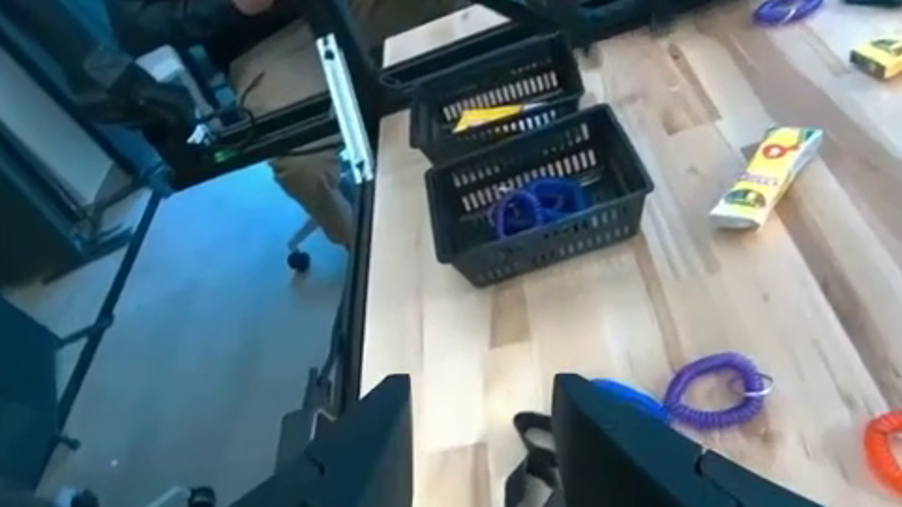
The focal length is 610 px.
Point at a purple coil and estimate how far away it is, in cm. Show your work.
Position in the image: (734, 363)
Edge pixels: (664, 402), (765, 382)
Apparent span = √((765 - 664)² + (402 - 382)²) = 103 px
True span ≈ 5.7 cm
Distance from the camera = focal length × true span / apparent span = 610 × 5.7 / 103 = 33.8 cm
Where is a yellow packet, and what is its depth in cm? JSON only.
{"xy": [788, 149], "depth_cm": 41.9}
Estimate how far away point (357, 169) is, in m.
0.632
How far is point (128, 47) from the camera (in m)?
1.369
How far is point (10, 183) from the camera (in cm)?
239.2
